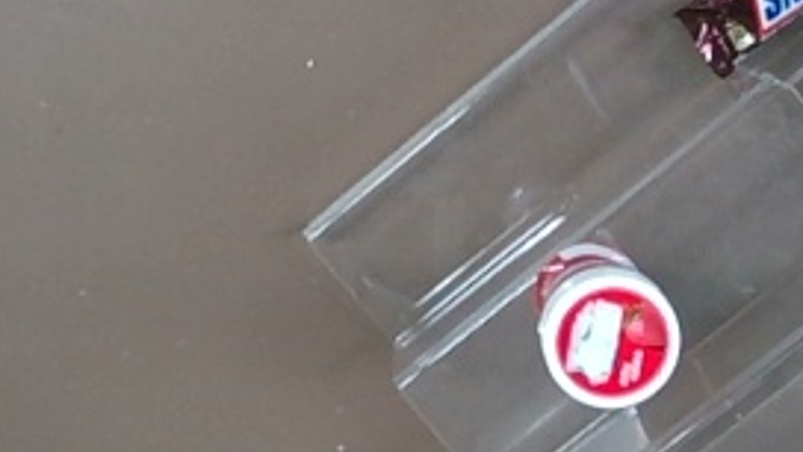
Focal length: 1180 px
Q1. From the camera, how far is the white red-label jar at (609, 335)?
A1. approx. 0.407 m

